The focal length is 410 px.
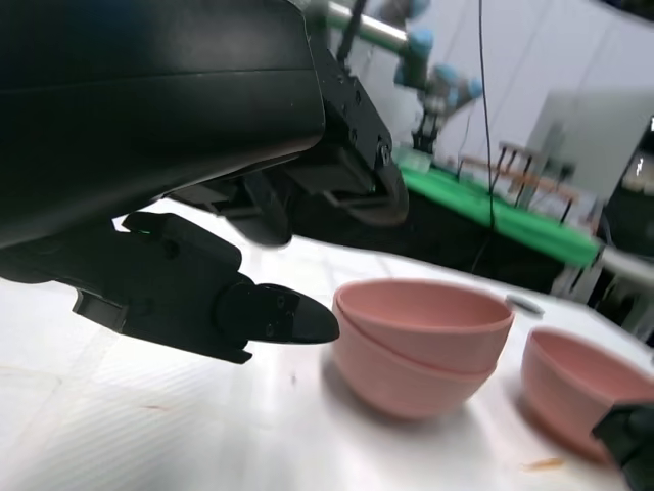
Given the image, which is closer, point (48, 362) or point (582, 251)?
point (48, 362)

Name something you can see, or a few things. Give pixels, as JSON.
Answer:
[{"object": "single pink bowl", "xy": [582, 383]}]

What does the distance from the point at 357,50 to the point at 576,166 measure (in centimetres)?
114.2

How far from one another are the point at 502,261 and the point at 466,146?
1342 millimetres

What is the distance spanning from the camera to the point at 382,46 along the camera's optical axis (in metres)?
1.27

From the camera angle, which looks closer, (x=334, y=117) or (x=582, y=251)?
(x=334, y=117)

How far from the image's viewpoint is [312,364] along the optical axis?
30.2 cm

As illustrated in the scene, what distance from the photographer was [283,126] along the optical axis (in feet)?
0.26

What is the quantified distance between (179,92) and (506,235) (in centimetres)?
104.9

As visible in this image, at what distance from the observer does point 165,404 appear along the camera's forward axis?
220mm

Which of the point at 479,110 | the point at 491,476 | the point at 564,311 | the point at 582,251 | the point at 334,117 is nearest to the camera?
the point at 334,117

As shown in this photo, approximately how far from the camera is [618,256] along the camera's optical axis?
3.966 ft

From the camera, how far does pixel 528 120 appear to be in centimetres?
225.5

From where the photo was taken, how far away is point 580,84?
2.23 m

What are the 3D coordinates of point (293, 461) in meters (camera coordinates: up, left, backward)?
(-0.114, 0.021, -0.212)

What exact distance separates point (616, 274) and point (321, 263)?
114.7cm

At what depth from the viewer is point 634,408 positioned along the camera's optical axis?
207mm

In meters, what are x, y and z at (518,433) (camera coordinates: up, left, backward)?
(-0.142, -0.140, -0.303)
